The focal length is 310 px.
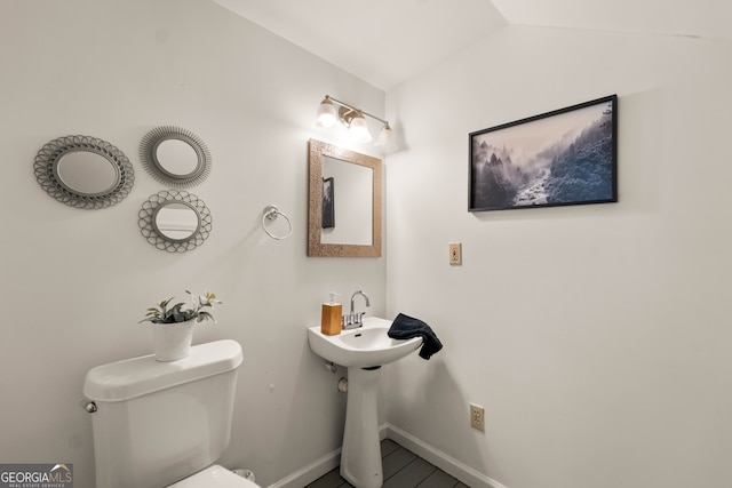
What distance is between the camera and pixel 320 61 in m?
1.73

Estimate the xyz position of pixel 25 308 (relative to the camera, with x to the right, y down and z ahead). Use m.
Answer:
(-1.04, 0.20, 0.96)

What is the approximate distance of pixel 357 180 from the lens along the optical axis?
1883 mm

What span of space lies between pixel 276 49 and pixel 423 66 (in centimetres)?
83

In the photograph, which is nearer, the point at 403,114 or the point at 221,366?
the point at 221,366

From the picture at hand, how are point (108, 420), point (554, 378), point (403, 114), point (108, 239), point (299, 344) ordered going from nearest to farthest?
point (108, 420), point (108, 239), point (554, 378), point (299, 344), point (403, 114)

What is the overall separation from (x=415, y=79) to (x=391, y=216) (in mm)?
846

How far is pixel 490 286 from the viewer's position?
1.57 metres

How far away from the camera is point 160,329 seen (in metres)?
1.03

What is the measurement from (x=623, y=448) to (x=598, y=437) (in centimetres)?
8

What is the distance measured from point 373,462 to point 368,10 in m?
2.13

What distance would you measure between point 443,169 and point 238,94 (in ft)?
3.60

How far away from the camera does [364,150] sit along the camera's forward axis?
6.32 feet

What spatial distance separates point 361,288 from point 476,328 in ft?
2.24

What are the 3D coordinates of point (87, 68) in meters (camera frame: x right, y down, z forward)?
(-0.95, -0.60, 1.07)

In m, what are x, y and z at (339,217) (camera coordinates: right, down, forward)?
(-0.15, -0.15, 1.78)

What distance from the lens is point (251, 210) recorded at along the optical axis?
4.73 ft

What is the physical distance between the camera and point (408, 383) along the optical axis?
1.92 m

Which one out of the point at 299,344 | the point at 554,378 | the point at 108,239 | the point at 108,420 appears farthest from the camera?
the point at 299,344

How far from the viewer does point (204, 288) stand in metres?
1.30

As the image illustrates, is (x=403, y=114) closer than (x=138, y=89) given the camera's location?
No

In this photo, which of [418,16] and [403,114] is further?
[403,114]

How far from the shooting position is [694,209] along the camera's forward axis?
1.06m
